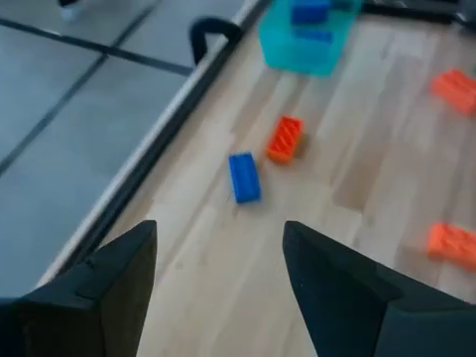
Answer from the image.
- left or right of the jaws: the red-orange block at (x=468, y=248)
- The red-orange block at (x=468, y=248) lies to the gripper's right.
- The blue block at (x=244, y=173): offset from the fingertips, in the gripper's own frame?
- In the tool frame, the offset from the fingertips to the blue block at (x=244, y=173) is 2.0 inches right, 2.9 inches down and 11.4 inches forward.
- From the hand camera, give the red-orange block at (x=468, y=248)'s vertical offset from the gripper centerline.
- The vertical component of the red-orange block at (x=468, y=248)'s offset from the gripper axis, in the wrist image, is 4.6 inches down.
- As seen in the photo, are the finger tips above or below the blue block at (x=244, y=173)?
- In the photo, the finger tips are below the blue block at (x=244, y=173).
